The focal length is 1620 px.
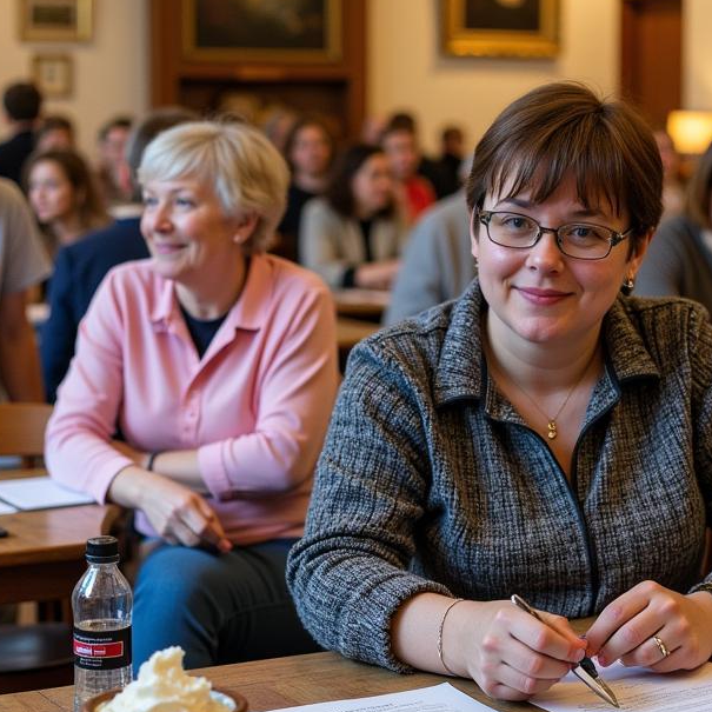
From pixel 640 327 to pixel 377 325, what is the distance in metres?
4.28

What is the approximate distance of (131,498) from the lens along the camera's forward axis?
2.77 m

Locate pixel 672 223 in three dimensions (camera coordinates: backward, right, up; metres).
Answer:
(-4.68, 0.91, 0.38)

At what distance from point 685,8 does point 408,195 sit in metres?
4.32

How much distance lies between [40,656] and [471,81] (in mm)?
10399

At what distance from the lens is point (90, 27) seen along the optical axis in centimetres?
1162

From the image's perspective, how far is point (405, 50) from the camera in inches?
498

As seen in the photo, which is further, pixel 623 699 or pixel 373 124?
pixel 373 124

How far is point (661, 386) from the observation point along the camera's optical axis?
2.06 meters

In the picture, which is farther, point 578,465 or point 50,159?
point 50,159

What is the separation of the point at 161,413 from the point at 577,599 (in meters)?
1.20

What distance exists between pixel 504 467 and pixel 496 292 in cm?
22

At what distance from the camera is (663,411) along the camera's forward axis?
2.04m

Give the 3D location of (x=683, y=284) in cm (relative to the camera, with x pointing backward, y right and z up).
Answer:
(-464, 93, 20)

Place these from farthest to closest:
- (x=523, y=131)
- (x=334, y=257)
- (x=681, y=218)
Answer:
(x=334, y=257)
(x=681, y=218)
(x=523, y=131)

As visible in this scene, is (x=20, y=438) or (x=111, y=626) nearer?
(x=111, y=626)

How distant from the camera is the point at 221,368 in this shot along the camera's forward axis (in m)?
3.00

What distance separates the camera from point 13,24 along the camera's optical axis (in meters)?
11.4

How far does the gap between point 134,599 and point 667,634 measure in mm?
1259

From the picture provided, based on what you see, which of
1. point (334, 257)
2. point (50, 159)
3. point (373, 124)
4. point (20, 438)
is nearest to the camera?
point (20, 438)

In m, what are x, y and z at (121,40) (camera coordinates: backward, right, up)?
(-11.75, -1.68, 2.26)

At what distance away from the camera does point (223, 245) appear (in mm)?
3043

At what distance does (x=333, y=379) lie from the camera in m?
3.04
